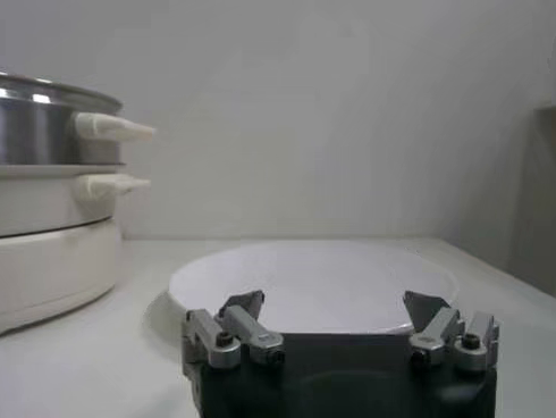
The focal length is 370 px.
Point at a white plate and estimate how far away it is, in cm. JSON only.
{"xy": [334, 283], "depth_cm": 49.2}
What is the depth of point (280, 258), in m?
0.56
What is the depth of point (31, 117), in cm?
31.5
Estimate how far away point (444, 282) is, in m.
0.41
